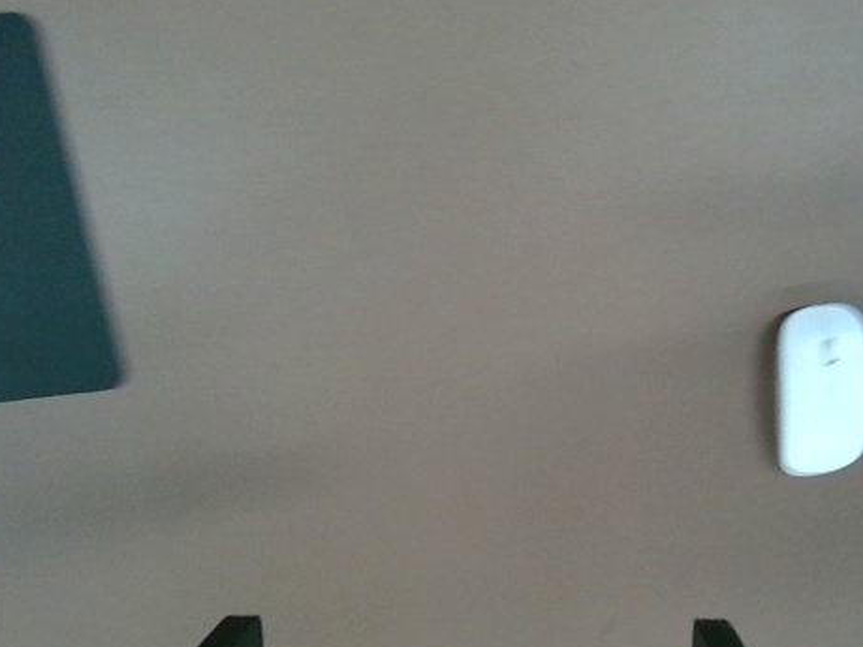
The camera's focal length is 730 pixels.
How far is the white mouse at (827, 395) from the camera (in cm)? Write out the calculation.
Actual size ≈ 11.0 cm
Endpoints: (827, 305), (827, 473)
Size in the image = 473 - 305 = 168 px
Depth = focal length * actual size / size in the image = 730 * 11.0 / 168 = 47.8 cm
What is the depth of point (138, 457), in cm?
44.9
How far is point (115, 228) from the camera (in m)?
0.41
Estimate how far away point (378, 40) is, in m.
0.40
